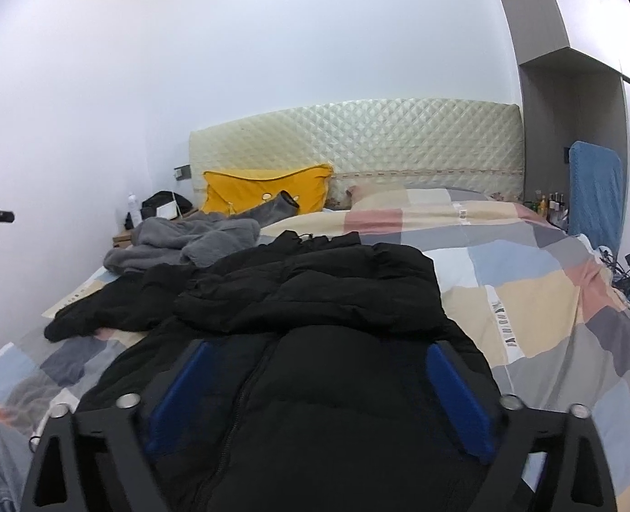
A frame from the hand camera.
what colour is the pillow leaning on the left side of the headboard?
mustard yellow

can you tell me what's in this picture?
a black padded jacket is spread out on a bed with a patchwork cover, with a grey bundle of fabric, a yellow pillow and a padded headboard behind it, and two gripper fingers in the foreground.

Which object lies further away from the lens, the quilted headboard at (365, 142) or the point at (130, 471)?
the quilted headboard at (365, 142)

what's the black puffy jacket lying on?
the bed

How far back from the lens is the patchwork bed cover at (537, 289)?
17.8 inches

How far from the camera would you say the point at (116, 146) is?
51.9 inches

